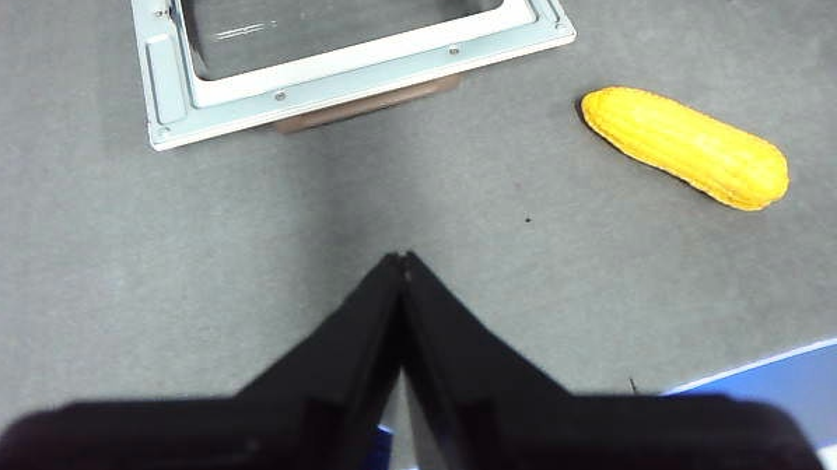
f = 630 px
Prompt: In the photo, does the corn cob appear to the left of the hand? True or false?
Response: false

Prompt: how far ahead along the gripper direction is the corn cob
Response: ~0.27 m

